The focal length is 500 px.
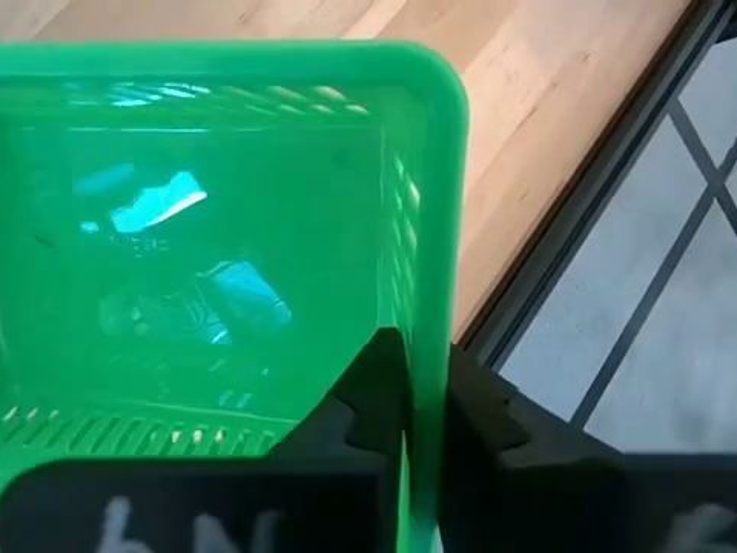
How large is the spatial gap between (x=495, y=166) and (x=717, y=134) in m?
1.999

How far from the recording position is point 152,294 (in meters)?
0.184

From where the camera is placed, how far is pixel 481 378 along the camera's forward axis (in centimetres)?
8.1

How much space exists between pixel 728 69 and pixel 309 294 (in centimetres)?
222.8

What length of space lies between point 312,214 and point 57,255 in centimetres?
9.8

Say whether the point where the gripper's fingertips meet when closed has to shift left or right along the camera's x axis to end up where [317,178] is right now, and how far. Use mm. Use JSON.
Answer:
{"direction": "left", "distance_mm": 25}

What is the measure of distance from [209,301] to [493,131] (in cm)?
19.2

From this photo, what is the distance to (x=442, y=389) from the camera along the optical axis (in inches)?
3.04

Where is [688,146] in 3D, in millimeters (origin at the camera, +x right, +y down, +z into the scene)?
(1120, -454, 1757)

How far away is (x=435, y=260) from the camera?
0.236ft

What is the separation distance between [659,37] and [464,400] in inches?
14.95

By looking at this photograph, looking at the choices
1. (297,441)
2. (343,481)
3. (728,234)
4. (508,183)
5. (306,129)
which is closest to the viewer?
(343,481)

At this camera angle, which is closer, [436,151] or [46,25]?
[436,151]

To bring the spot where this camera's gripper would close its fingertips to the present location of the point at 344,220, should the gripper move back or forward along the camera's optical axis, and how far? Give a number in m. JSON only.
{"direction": "forward", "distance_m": 0.062}

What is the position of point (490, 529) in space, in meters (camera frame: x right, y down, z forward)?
(0.015, 0.031, 0.060)

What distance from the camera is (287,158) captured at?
0.166 metres

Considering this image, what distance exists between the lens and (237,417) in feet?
0.623

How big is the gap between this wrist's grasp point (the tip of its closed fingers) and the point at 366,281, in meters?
0.070

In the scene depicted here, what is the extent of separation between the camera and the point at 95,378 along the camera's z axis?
0.634 feet

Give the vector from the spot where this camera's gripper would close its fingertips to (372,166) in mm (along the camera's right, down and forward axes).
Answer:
(-7, -55, 57)

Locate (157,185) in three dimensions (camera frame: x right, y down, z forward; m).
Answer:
(-0.073, -0.032, 0.171)

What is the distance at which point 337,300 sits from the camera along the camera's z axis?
17.9cm

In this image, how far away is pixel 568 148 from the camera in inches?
12.43

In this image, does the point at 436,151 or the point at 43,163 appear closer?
the point at 436,151

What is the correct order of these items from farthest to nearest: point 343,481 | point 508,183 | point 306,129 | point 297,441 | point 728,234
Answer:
1. point 728,234
2. point 508,183
3. point 306,129
4. point 297,441
5. point 343,481

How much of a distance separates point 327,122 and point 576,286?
4.752ft

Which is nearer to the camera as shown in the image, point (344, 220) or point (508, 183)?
point (344, 220)
